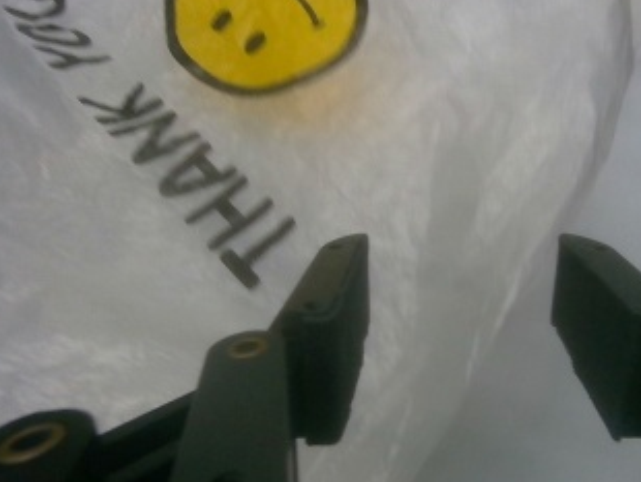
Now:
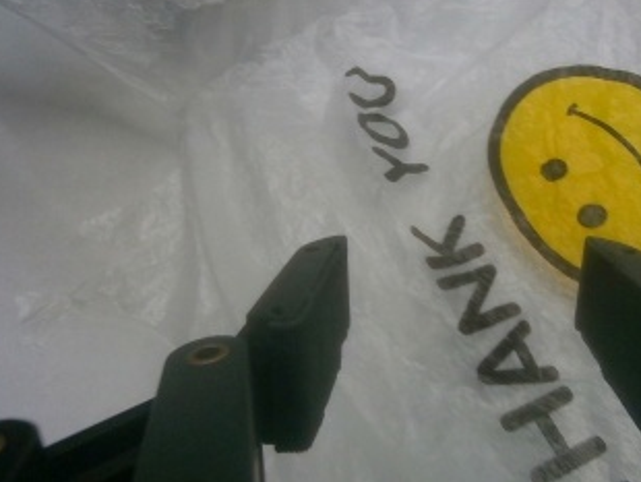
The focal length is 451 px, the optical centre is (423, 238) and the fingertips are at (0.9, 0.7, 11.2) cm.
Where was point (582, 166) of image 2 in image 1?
[241, 7]
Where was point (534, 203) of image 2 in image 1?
[206, 52]
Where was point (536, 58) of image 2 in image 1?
out of view
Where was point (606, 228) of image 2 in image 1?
[267, 49]
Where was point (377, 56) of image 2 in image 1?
out of view
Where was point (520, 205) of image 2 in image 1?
[194, 58]
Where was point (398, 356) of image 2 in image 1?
[83, 202]
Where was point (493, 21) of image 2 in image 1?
out of view
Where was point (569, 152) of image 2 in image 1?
out of view
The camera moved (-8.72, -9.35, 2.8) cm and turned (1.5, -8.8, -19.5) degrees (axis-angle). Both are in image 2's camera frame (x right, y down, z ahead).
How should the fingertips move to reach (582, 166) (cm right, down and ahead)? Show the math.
Match in image 1: (241, 7)
Lens distortion: small
With the camera's turn undone = (241, 7) rotated by (-1.5, 8.8, 19.5) degrees = (398, -4)
Parallax in x = 398 - 582 = -184 px
Pixels from centre = 398 - 423 = -25 px
Depth = (focal length · move right - pixels from centre · move ahead) / parallax = (451 · (-8.72) - (-25) · 2.8) / (-184) = (-3932.72 - (-70)) / (-184) = -3862.72 / (-184) = 21.0 cm
Right of the camera = (x - centre x) · depth / focal length = (582 - 423) · 21.0 / 451 = 7.4 cm
Down from the camera = (y - centre y) · depth / focal length = (166 - 238) · 21.0 / 451 = -3.4 cm
From the fingertips = (right, down, depth) - fingertips = (7.4, -3.4, 21.0) - (0.9, 0.7, 11.2) = (6.5, -4.1, 9.8) cm
Between the fingers? no
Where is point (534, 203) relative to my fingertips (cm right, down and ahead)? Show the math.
Match in image 1: (206, 52)
Lens distortion: small
With the camera's turn undone = (206, 52) rotated by (-1.5, 8.8, 19.5) degrees = (353, 27)
Parallax in x = 353 - 534 = -181 px
Pixels from centre = 353 - 423 = -70 px
Depth = (focal length · move right - pixels from centre · move ahead) / parallax = (451 · (-8.72) - (-70) · 2.8) / (-181) = (-3932.72 - (-196)) / (-181) = -3736.72 / (-181) = 20.6 cm
Right of the camera = (x - centre x) · depth / focal length = (534 - 423) · 20.6 / 451 = 5.1 cm
Down from the camera = (y - centre y) · depth / focal length = (203 - 238) · 20.6 / 451 = -1.6 cm
From the fingertips = (right, down, depth) - fingertips = (5.1, -1.6, 20.6) - (0.9, 0.7, 11.2) = (4.2, -2.3, 9.4) cm
Between the fingers? no
